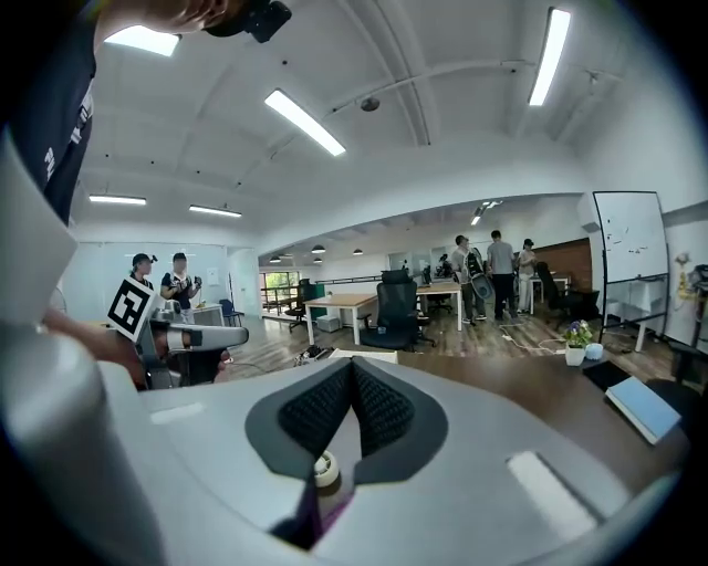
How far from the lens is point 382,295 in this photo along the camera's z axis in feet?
6.94

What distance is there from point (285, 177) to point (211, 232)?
2.81 m

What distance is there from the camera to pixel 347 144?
107.42 inches

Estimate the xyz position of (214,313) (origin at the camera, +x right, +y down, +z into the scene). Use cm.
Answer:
(-354.9, 94.1, 348.6)

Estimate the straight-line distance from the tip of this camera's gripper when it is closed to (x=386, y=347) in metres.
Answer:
1.59

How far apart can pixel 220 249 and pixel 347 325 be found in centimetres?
439.5

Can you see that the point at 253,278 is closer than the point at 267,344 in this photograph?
No

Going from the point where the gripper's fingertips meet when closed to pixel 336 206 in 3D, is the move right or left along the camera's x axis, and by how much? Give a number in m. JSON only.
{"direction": "left", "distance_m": 0.368}

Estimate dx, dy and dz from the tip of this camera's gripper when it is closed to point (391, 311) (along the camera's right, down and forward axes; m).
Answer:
(0.463, 0.372, 1.889)

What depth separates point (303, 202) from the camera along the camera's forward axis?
4088 millimetres

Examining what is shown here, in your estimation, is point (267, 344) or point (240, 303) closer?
point (267, 344)

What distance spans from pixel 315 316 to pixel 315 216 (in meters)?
2.44

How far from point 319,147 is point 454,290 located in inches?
145.57

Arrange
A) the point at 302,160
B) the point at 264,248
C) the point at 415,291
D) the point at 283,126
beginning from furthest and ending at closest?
the point at 264,248 > the point at 302,160 > the point at 283,126 > the point at 415,291

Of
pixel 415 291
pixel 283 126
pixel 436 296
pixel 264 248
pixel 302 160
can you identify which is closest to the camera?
pixel 415 291

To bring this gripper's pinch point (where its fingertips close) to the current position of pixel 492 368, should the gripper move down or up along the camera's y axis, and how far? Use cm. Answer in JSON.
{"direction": "down", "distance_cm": 28.1}

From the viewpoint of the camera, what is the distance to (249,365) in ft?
6.80

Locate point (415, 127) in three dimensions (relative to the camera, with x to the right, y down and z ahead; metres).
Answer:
(1.038, -2.510, 2.171)

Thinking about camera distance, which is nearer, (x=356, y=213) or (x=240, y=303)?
(x=356, y=213)

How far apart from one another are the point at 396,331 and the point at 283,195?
479.9 centimetres

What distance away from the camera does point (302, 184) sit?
13.372 feet

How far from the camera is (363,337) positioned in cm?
175.0

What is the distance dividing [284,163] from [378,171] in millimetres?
2089

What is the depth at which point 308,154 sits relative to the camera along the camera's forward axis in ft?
9.85

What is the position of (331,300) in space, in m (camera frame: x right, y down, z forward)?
(-0.374, 0.395, 2.762)

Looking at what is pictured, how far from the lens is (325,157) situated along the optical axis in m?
3.18

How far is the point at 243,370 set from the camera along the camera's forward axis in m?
1.91
